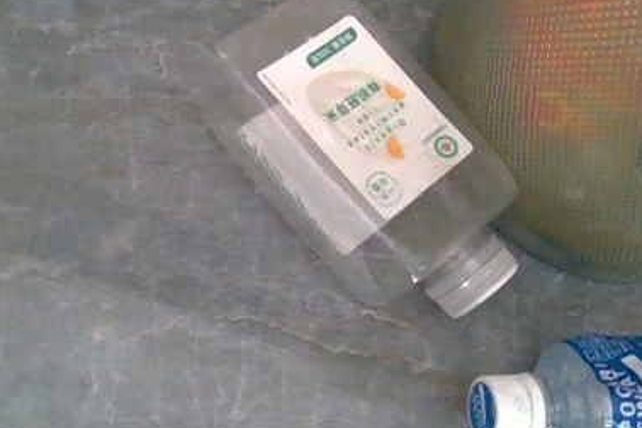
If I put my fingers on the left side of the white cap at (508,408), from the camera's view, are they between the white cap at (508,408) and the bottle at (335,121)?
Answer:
yes
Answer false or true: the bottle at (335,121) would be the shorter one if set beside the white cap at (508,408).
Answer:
false
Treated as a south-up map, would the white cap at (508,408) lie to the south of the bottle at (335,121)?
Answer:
no
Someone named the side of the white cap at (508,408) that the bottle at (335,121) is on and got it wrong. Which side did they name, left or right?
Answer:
right
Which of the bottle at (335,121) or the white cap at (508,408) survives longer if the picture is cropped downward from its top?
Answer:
the white cap
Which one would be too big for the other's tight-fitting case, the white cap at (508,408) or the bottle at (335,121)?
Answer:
the bottle
